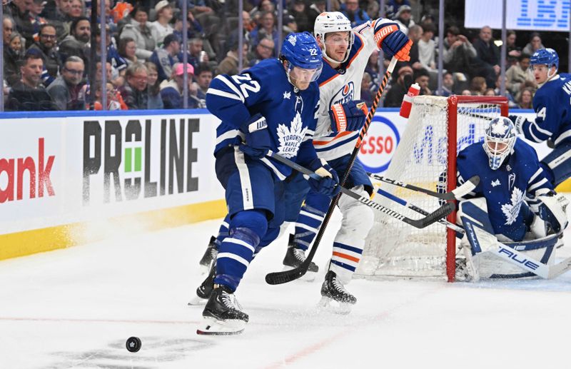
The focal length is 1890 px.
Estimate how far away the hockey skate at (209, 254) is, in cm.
826.1
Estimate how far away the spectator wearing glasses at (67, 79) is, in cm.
1107.3
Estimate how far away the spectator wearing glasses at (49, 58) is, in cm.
1086.9
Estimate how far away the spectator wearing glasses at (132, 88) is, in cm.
1205.6
